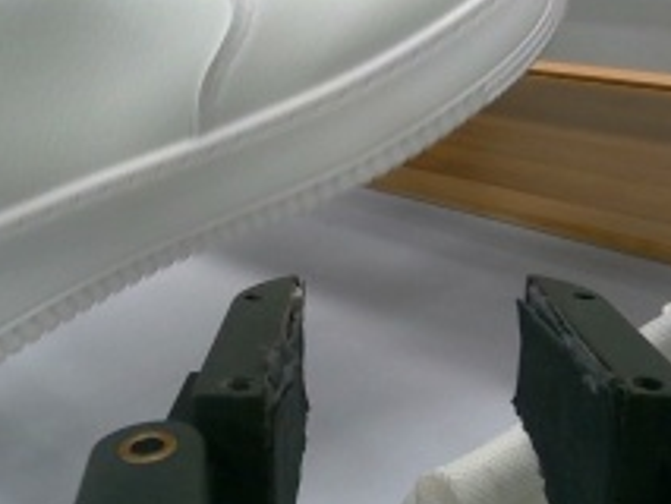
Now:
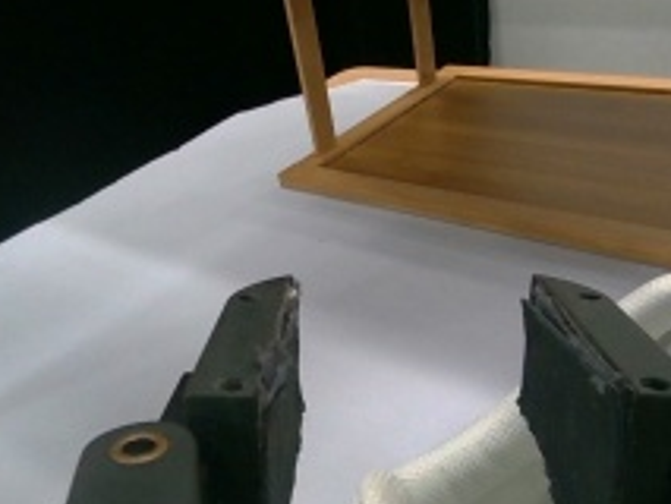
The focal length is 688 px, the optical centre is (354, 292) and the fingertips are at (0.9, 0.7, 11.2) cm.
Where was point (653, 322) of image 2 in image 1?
out of view
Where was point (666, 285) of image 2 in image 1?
out of view
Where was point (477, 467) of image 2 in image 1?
[520, 467]
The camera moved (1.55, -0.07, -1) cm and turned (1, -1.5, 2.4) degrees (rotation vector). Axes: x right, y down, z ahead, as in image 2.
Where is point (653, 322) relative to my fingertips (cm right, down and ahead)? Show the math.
Match in image 1: out of view, so can't triangulate
Estimated depth ≈ 16.4 cm
Right of the camera = (x - centre x) × depth / focal length = (653 - 354) × 16.4 / 688 = 7.1 cm
Down from the camera = (y - centre y) × depth / focal length = (322 - 292) × 16.4 / 688 = 0.7 cm
From the fingertips = (right, down, depth) - fingertips = (7.1, 0.7, 16.4) - (0.9, 0.7, 11.2) = (6.2, 0.0, 5.2) cm
Between the fingers? no
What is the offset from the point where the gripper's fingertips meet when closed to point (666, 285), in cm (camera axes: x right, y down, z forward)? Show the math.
Match in image 1: out of view, so can't triangulate
Estimated depth ≈ 16.2 cm
Right of the camera = (x - centre x) × depth / focal length = (666 - 354) × 16.2 / 688 = 7.3 cm
Down from the camera = (y - centre y) × depth / focal length = (285 - 292) × 16.2 / 688 = -0.2 cm
From the fingertips = (right, down, depth) - fingertips = (7.3, -0.2, 16.2) - (0.9, 0.7, 11.2) = (6.4, -0.9, 5.0) cm
Between the fingers? no
